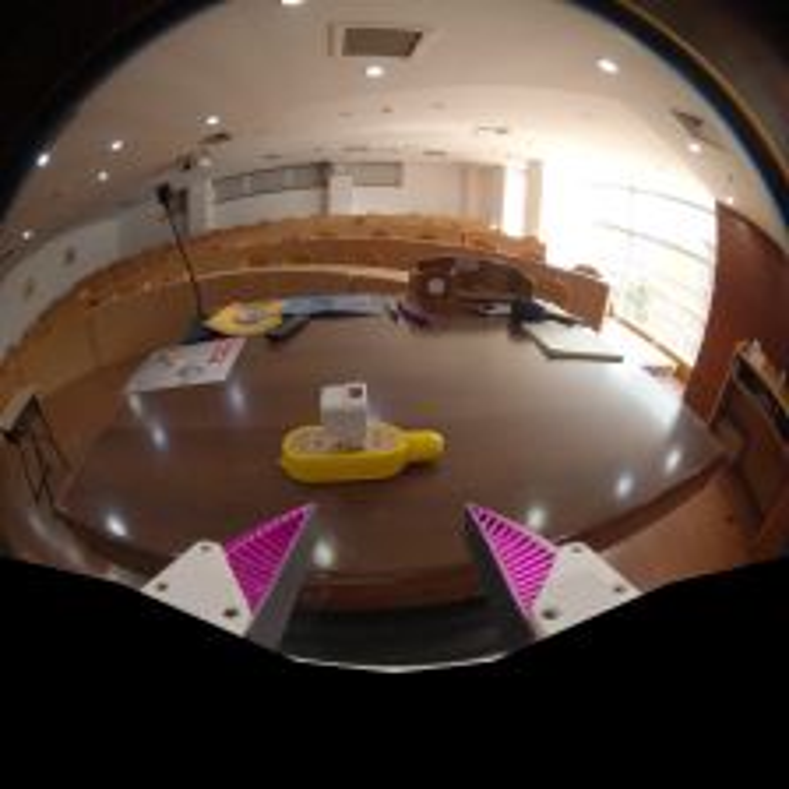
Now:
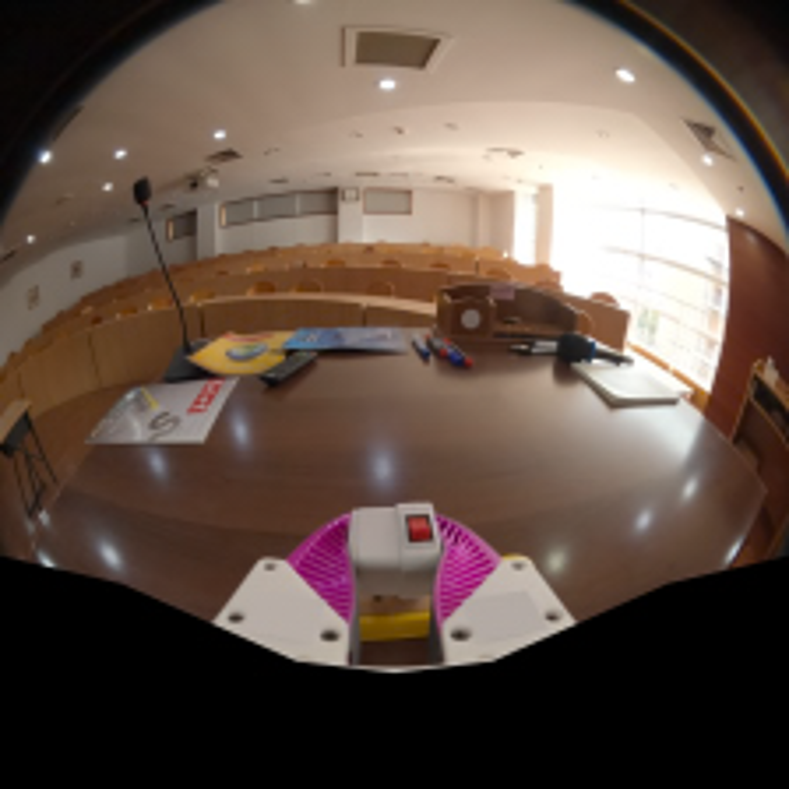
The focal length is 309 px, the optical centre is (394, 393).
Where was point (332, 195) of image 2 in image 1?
[323, 168]
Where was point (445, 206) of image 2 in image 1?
[435, 178]
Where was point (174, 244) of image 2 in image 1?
[165, 223]
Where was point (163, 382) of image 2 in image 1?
[182, 344]
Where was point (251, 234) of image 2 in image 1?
[243, 208]
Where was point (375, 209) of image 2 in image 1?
[365, 181]
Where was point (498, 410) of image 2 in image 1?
[444, 355]
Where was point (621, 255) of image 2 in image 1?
[609, 231]
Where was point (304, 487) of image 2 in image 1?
[299, 401]
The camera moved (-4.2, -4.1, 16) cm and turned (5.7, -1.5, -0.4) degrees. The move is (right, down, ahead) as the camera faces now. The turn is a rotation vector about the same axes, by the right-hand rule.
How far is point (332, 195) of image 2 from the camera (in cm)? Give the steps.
Same point in image 1: (323, 168)
Lens distortion: too large to triangulate
Estimated depth: about 611.0 cm
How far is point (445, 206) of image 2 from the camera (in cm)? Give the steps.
Same point in image 1: (435, 178)
Lens distortion: too large to triangulate
Estimated depth: about 636.0 cm
